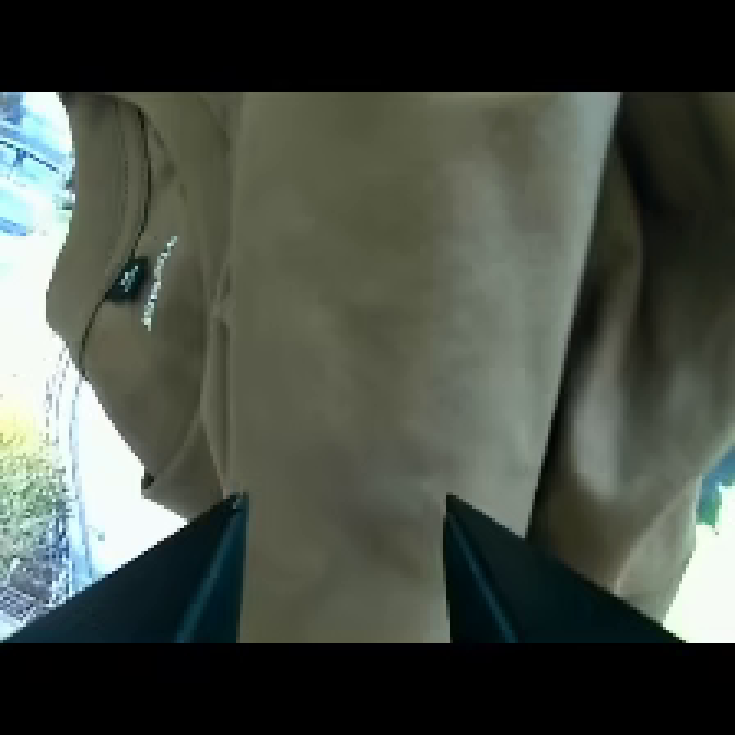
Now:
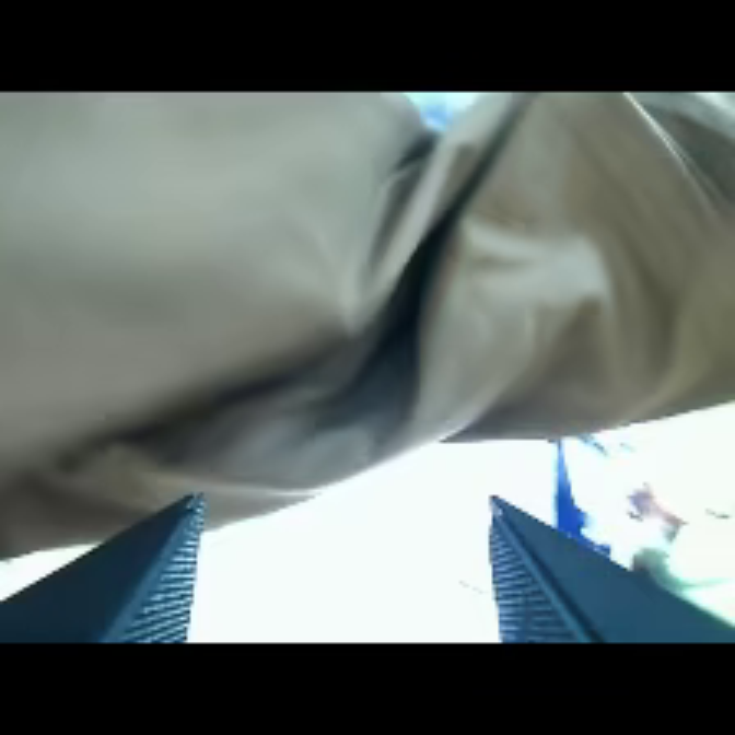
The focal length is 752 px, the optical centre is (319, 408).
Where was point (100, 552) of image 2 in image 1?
on the gripper
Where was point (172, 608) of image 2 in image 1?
on the gripper
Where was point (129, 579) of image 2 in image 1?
on the gripper
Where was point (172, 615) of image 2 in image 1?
on the gripper
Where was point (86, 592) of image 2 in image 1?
on the gripper
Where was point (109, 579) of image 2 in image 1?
on the gripper
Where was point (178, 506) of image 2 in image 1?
on the gripper
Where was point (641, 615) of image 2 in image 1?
on the gripper
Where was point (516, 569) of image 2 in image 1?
on the gripper
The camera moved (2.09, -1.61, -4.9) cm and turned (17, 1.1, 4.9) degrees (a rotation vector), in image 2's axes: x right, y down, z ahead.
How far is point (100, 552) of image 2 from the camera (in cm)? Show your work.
Same point in image 1: it moves with the camera, so can't triangulate
Depth by eye ~ 12.5 cm
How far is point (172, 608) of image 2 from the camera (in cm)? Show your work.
Same point in image 1: it moves with the camera, so can't triangulate
Depth by eye ~ 13.9 cm
